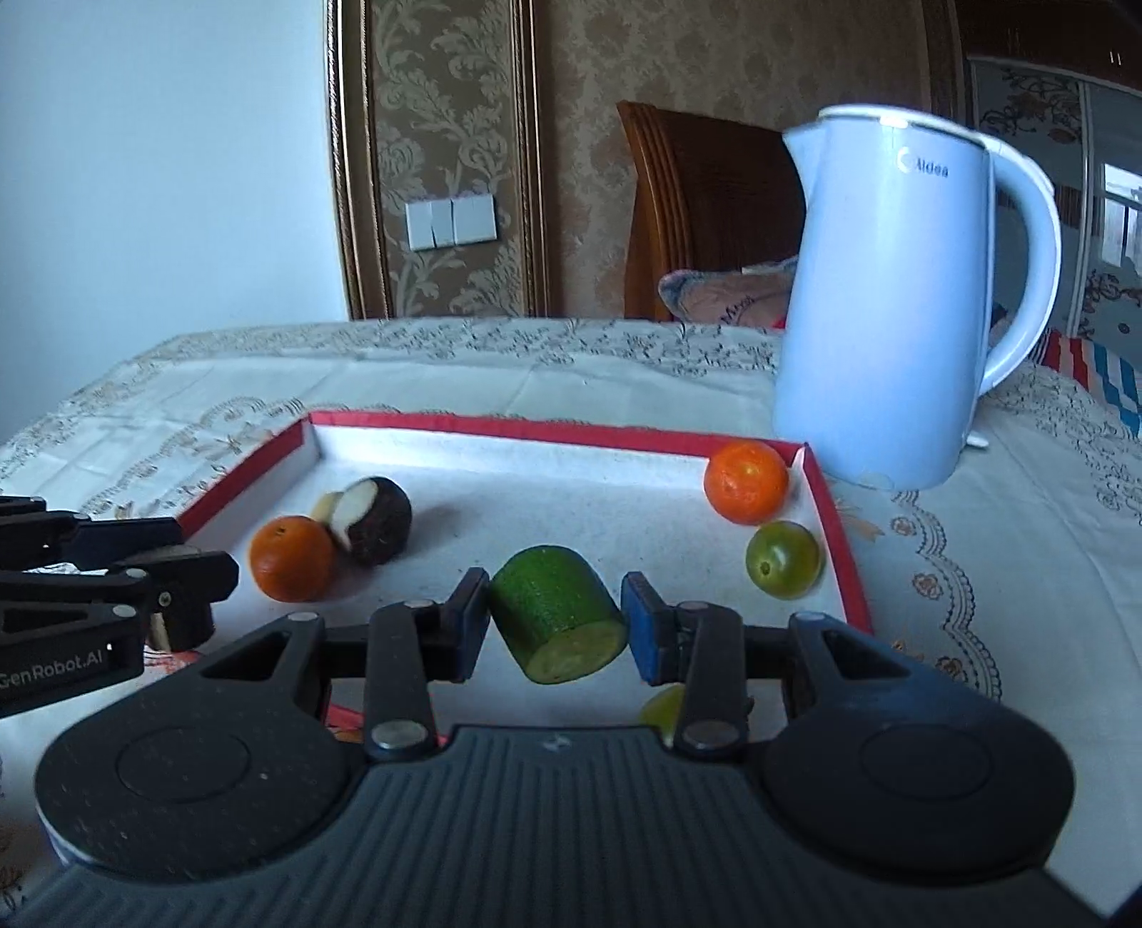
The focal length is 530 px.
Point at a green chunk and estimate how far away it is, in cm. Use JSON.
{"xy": [553, 607], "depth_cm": 12.2}
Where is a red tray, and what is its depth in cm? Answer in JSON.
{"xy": [824, 502], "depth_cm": 23.3}
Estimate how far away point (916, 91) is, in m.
1.576
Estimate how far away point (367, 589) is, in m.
0.235
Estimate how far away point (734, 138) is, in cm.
114.8
